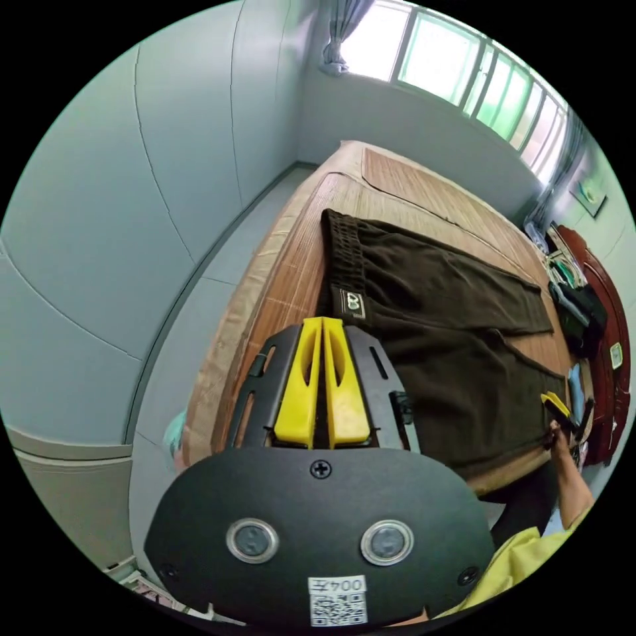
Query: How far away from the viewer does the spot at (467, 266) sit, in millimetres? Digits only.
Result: 468
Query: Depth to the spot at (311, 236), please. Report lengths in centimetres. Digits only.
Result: 38.6
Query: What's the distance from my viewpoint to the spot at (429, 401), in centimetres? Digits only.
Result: 27.5
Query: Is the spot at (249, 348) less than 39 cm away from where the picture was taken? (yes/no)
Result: Yes
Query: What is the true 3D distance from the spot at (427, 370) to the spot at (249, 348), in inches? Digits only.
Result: 11.9
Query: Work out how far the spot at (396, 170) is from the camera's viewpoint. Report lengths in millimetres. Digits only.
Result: 793
